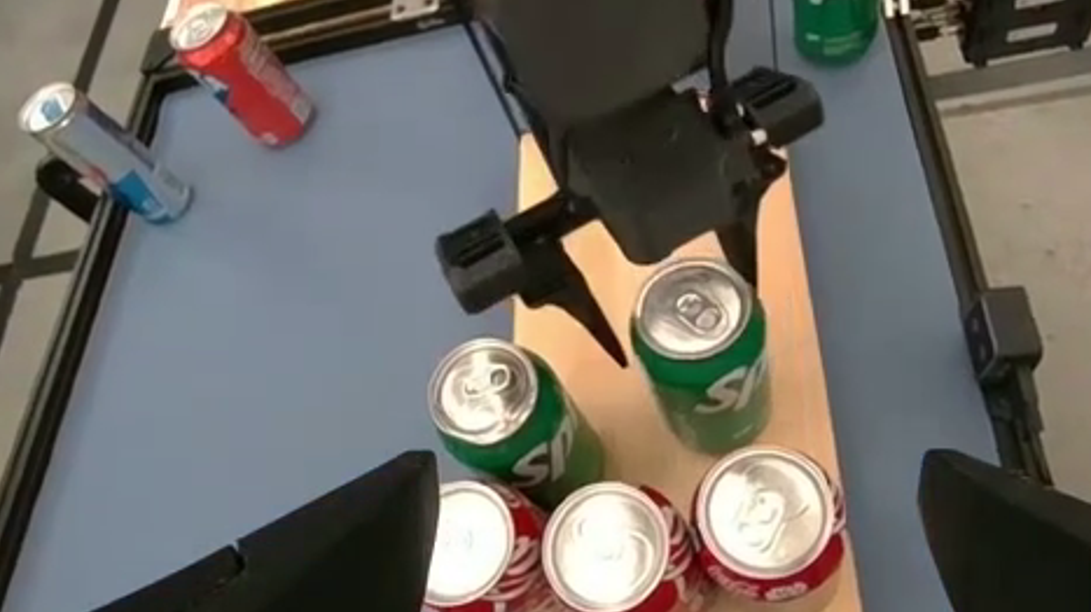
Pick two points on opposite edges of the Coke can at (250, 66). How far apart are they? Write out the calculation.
Physical size ≈ 6.2 cm
Edges: (218, 98), (268, 49)
Size in pixels = √((268 − 218)² + (98 − 49)²) = 70 px
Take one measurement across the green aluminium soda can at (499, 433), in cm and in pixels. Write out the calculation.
Physical size ≈ 5.7 cm
Edges: (461, 460), (562, 389)
Size in pixels = √((562 − 461)² + (460 − 389)²) = 123 px
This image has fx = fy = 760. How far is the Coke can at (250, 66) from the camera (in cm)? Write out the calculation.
Depth = focal length × physical size ÷ size in pixels = 760 × 6.2 ÷ 70 = 67.3 cm
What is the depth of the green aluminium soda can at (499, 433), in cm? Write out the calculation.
Depth = focal length × physical size ÷ size in pixels = 760 × 5.7 ÷ 123 = 35.2 cm
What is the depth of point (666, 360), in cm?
33.8
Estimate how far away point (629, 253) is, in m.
0.283
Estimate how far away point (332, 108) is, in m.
0.732
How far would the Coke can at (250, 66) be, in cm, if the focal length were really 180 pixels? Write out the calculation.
Depth = focal length × physical size ÷ size in pixels = 180 × 6.2 ÷ 70 = 15.9 cm
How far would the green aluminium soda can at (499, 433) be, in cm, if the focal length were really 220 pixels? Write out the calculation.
Depth = focal length × physical size ÷ size in pixels = 220 × 5.7 ÷ 123 = 10.2 cm
